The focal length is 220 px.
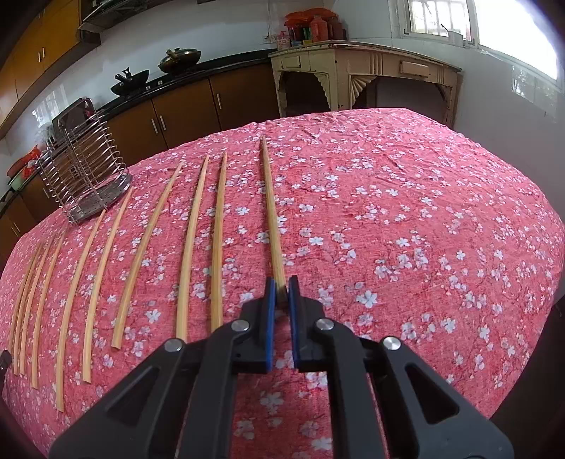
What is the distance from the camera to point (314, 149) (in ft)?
0.894

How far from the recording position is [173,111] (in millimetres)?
1073

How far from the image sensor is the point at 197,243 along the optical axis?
17.0 centimetres

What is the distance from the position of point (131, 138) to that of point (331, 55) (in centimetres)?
125.1

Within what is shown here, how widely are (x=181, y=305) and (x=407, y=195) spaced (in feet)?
0.703

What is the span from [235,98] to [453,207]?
1.371 m

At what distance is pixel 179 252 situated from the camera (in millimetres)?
165

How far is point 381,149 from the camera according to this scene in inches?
10.33

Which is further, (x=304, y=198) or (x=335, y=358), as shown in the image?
(x=304, y=198)

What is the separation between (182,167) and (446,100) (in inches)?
47.28

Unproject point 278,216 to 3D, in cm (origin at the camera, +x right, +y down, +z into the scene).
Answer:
(-0.3, -1.2, 18.2)

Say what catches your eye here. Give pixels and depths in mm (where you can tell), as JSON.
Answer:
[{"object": "utensil holder", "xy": [85, 170]}, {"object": "pale old side table", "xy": [353, 71], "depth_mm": 545}]

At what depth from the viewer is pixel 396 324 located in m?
0.106

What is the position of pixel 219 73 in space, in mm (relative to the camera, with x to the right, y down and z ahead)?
(-377, -949, 1020)

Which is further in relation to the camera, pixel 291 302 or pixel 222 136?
pixel 222 136

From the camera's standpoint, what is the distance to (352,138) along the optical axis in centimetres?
29.4

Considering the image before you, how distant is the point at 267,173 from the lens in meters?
0.228

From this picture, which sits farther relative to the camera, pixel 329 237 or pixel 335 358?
pixel 329 237
